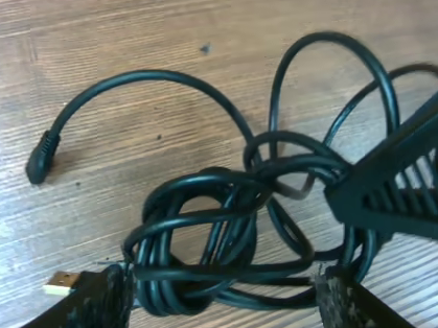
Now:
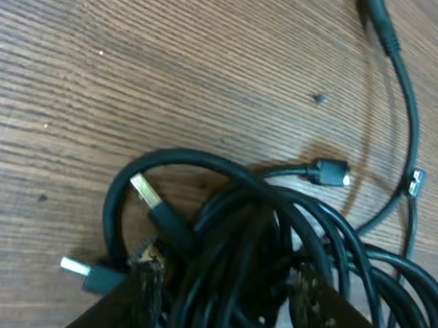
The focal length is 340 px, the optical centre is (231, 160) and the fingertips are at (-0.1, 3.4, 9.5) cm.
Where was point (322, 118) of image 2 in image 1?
[217, 58]
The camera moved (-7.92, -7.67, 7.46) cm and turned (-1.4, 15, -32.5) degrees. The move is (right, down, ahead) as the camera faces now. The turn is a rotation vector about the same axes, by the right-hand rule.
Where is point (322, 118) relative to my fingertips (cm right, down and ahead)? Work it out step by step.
In image 1: (217, 58)
Lens distortion: small
Without the rotation = (217, 58) rotated by (1.4, -15, 32.5) degrees = (192, 31)
Shift in x = 192 - 322 = -130 px
Pixels from centre = 192 - 231 = -39 px
Depth = (focal length * move right - pixels from centre * move ahead) / shift = (340 * (-7.92) - (-39) * 7.46) / (-130) = (-2692.8 - (-290.94)) / (-130) = -2401.86 / (-130) = 18.5 cm
Right of the camera = (x - centre x) * depth / focal length = (322 - 231) * 18.5 / 340 = 5.0 cm
Down from the camera = (y - centre y) * depth / focal length = (118 - 160) * 18.5 / 340 = -2.3 cm
From the fingertips = (right, down, depth) - fingertips = (5.0, -2.3, 18.5) - (-0.1, 3.4, 9.5) = (5.1, -5.7, 9.0) cm
Would closing now pinch that exact spot? no
